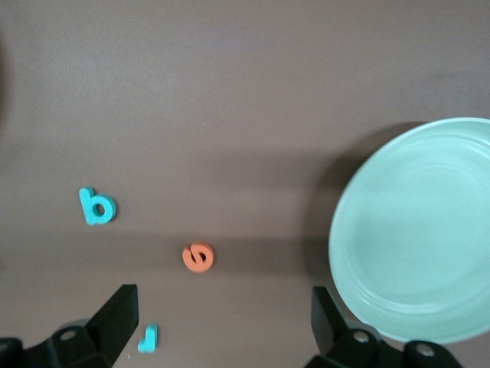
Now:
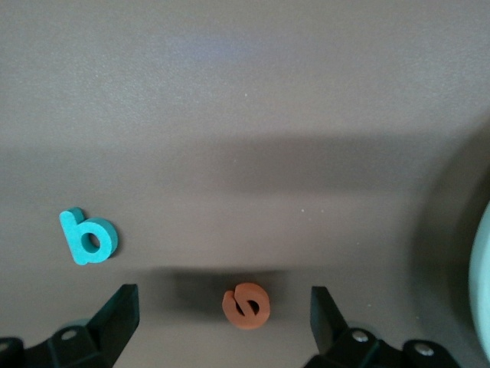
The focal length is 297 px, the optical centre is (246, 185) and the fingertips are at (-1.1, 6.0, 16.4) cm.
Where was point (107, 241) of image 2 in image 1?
[109, 210]
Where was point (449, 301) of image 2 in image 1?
[325, 260]
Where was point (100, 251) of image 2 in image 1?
[104, 216]
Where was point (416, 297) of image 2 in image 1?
[306, 257]
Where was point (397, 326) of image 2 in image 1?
[294, 273]
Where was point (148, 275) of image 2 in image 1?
[134, 234]
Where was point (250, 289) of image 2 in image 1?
[201, 245]
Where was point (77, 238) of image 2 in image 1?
[90, 206]
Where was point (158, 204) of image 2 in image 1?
[145, 188]
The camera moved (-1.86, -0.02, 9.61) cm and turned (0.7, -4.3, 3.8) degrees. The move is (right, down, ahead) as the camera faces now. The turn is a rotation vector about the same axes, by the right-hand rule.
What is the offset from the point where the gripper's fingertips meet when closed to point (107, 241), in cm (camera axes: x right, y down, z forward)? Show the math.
In image 1: (109, 210)
Lens distortion: small
Corrected for the turn = (109, 210) rotated by (-0.7, 4.3, -3.8) degrees = (137, 221)
Disparity in x = 137 - 107 = 30 px
Pixels from centre = 137 - 246 = -109 px
Depth = (focal length * move right - pixels from centre * move ahead) / disparity = (297 * (-1.86) - (-109) * 9.61) / 30 = (-552.42 - (-1047.49)) / 30 = 495.07 / 30 = 16.5 cm
Right of the camera = (x - centre x) * depth / focal length = (107 - 246) * 16.5 / 297 = -7.7 cm
Down from the camera = (y - centre y) * depth / focal length = (241 - 185) * 16.5 / 297 = 3.1 cm
Offset = (right, down, depth) - fingertips = (-7.7, 3.1, 16.5) - (-1.1, 6.0, 16.4) = (-6.6, -2.9, 0.1) cm
Between the fingers? no
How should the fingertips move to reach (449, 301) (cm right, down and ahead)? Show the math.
In image 1: (325, 260)
Lens distortion: small
Corrected for the turn = (325, 260) rotated by (-0.7, 4.3, -3.8) degrees = (355, 259)
Disparity in x = 355 - 449 = -94 px
Pixels from centre = 355 - 246 = 109 px
Depth = (focal length * move right - pixels from centre * move ahead) / disparity = (297 * (-1.86) - 109 * 9.61) / (-94) = (-552.42 - 1047.49) / (-94) = -1599.91 / (-94) = 17.0 cm
Right of the camera = (x - centre x) * depth / focal length = (449 - 246) * 17.0 / 297 = 11.6 cm
Down from the camera = (y - centre y) * depth / focal length = (301 - 185) * 17.0 / 297 = 6.6 cm
Offset = (right, down, depth) - fingertips = (11.6, 6.6, 17.0) - (-1.1, 6.0, 16.4) = (12.7, 0.6, 0.6) cm
Between the fingers? no
